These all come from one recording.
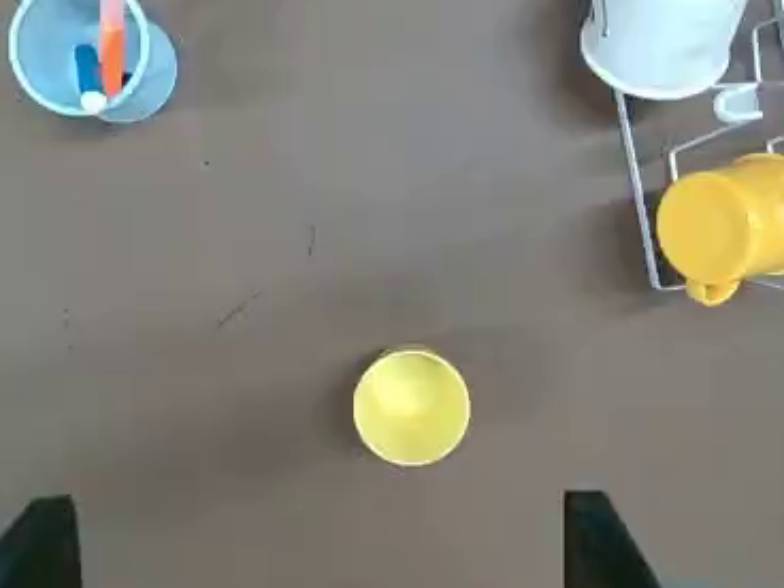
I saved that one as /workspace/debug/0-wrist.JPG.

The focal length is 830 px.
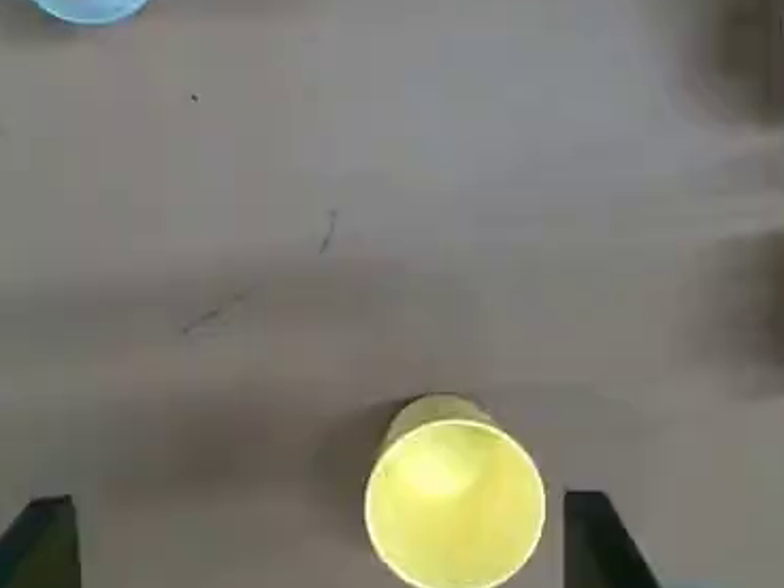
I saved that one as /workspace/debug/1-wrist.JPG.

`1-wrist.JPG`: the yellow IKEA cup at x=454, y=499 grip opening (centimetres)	8.0
